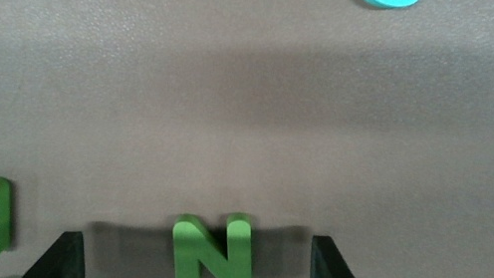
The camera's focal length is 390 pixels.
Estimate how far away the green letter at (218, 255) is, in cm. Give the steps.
Real span ≈ 2.9 cm
Endpoints: (174, 257), (250, 255)
Apparent span = sqrt((250 - 174)^2 + (257 - 255)^2) = 76 px
Distance from the camera = focal length * real span / apparent span = 390 * 2.9 / 76 = 14.9 cm
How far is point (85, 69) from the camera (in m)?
0.15
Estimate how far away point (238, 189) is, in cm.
15.0
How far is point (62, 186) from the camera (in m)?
0.15
